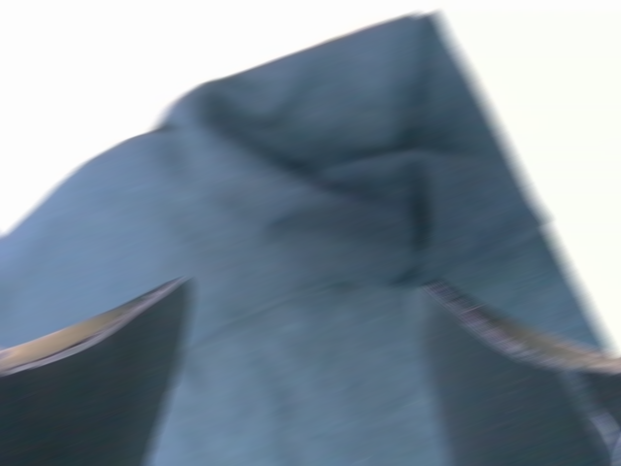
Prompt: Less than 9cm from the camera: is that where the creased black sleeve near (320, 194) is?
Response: No

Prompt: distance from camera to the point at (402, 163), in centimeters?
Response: 17.0cm

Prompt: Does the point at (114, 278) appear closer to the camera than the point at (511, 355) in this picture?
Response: No

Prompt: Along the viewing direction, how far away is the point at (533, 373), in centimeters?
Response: 6.7cm

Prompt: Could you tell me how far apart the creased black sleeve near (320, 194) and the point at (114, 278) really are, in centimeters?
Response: 14.9cm

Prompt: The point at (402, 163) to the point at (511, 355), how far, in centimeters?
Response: 11.0cm

